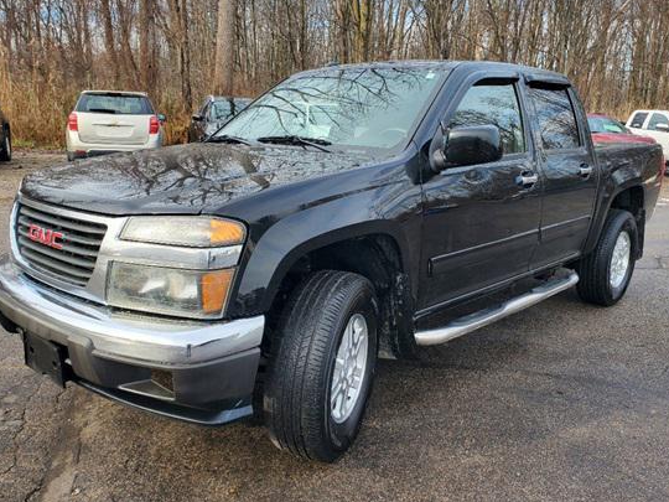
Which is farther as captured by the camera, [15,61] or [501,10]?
[501,10]

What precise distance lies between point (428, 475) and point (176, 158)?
195 cm

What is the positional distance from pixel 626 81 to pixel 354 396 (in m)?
34.6

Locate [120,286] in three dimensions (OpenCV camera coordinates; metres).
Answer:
(-0.80, 0.13, 2.33)

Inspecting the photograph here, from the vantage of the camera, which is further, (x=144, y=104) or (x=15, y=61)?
(x=15, y=61)

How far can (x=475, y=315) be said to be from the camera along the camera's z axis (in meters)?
3.65

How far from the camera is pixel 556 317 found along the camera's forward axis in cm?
509

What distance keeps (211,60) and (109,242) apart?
2970 centimetres

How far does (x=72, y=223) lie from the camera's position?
250 cm

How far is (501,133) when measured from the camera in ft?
12.8

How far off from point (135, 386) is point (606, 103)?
34.3 metres

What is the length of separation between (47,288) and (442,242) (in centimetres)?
193

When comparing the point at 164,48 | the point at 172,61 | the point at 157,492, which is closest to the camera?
the point at 157,492

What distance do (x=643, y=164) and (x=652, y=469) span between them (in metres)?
3.45

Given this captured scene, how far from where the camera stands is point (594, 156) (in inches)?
191

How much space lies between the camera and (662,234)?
925 centimetres

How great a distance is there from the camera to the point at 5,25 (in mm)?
24930

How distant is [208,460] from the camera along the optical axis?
2805 millimetres

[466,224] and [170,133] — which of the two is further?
[170,133]

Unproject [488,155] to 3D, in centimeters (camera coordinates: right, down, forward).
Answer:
(78, -49, 317)

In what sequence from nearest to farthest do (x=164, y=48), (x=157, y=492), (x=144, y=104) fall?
(x=157, y=492)
(x=144, y=104)
(x=164, y=48)

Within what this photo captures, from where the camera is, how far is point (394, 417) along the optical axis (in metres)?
3.28

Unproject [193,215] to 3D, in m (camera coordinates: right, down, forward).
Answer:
(-0.52, -0.13, 2.28)
